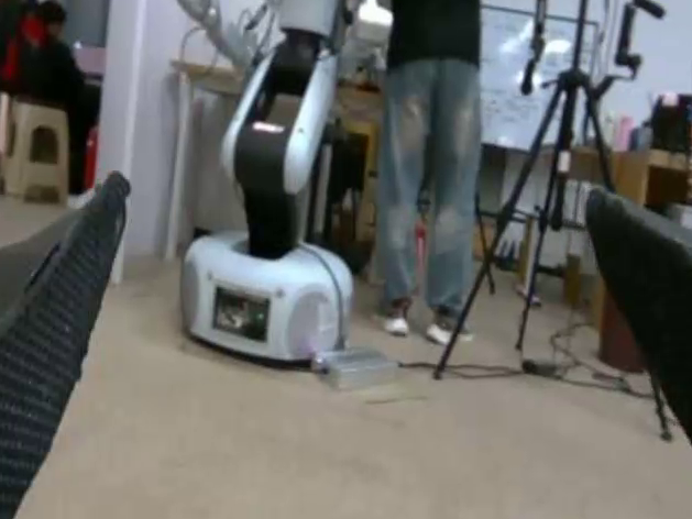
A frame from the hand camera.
camera to the spot at <480, 321> distance pls
Don't use digits.
eight feet
what depth is the spot at <141, 200> at
Don't use digits.
seven feet
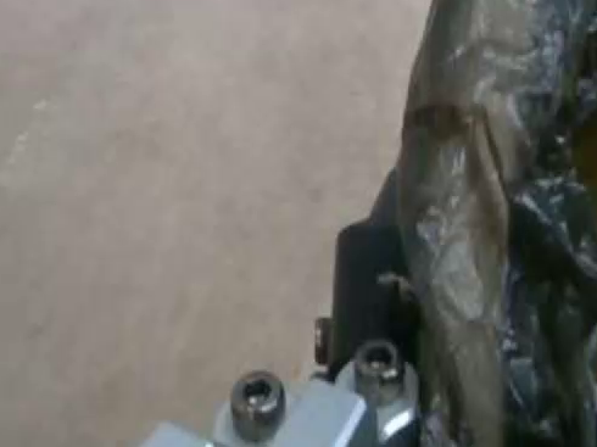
camera to the spot at <244, 216> distance pls
Don't use digits.
two feet
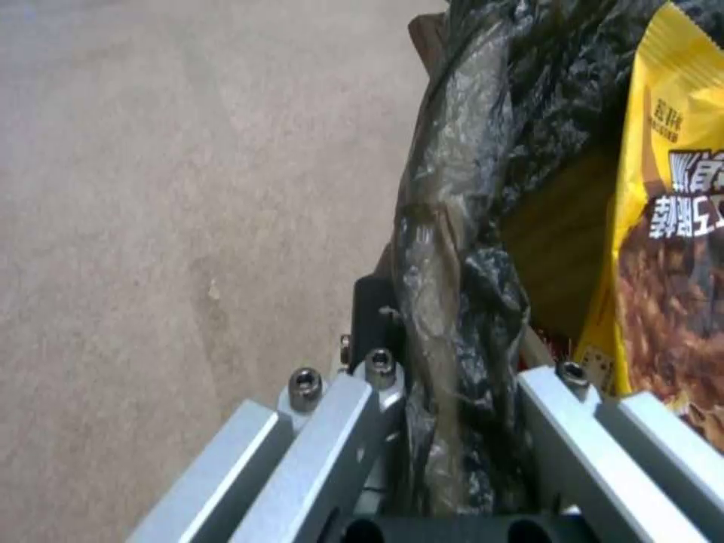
camera to the spot at <254, 190> distance pls
Don't use digits.
two feet
